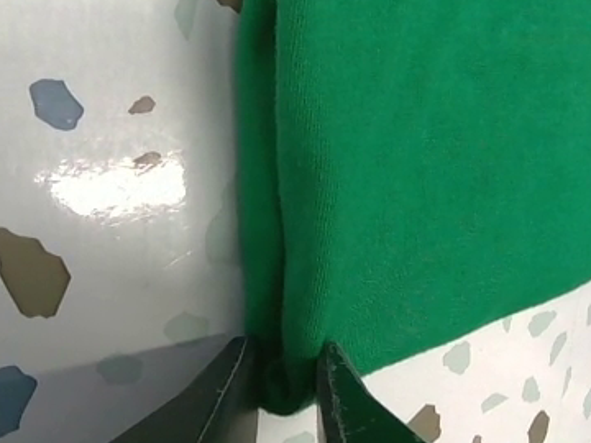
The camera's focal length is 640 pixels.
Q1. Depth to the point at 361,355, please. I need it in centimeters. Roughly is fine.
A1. Looks like 16 cm.

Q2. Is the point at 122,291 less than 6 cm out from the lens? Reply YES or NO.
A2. NO.

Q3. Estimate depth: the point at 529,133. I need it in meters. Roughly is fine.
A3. Roughly 0.18 m from the viewpoint.

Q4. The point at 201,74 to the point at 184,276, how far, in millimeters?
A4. The distance is about 42 mm.

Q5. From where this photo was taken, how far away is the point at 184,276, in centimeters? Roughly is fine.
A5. 14 cm from the camera.

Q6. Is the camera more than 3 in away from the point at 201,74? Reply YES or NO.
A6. YES.

